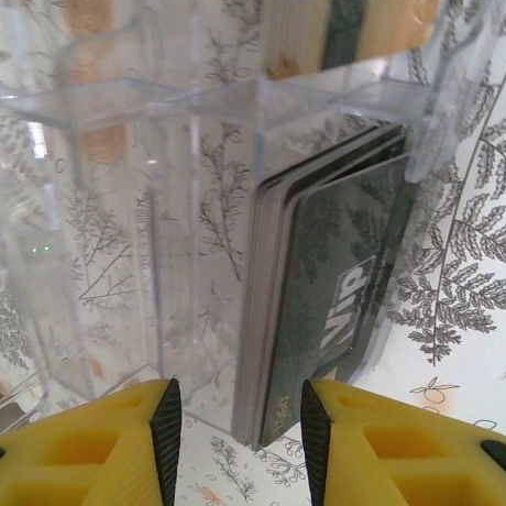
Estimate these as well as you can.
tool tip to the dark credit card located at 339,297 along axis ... 0.02 m.
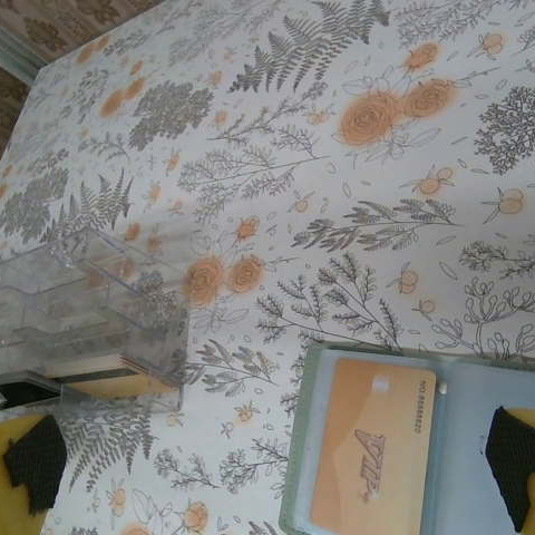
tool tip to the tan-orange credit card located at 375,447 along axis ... 0.09 m.
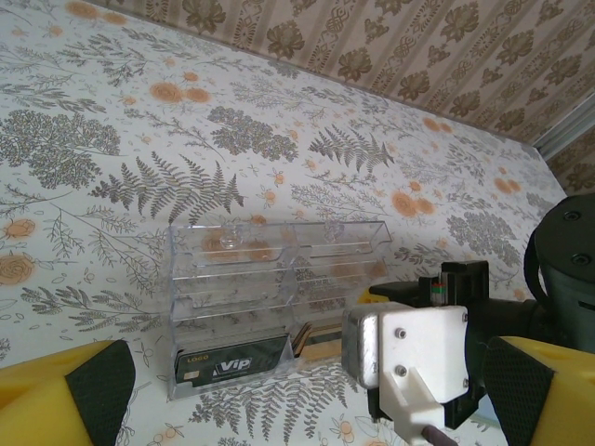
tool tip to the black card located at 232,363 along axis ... 0.14 m.
